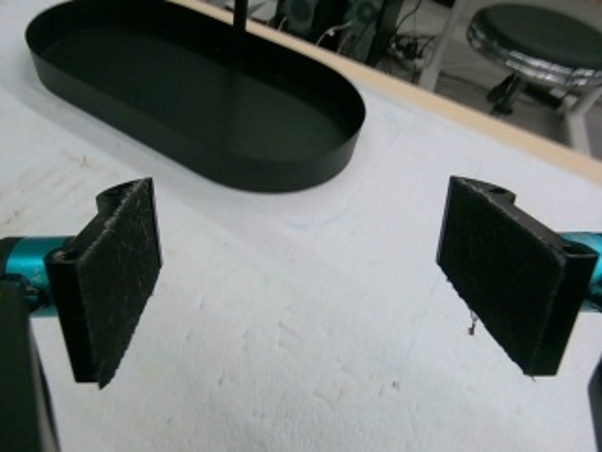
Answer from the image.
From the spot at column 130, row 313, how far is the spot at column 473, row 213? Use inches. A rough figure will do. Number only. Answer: 3
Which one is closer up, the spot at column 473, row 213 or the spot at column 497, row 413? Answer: spot at column 473, row 213
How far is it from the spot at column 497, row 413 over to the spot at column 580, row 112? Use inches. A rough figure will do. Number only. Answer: 72
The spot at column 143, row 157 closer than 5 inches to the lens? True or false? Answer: False
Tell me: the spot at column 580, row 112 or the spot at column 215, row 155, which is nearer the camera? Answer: spot at column 215, row 155
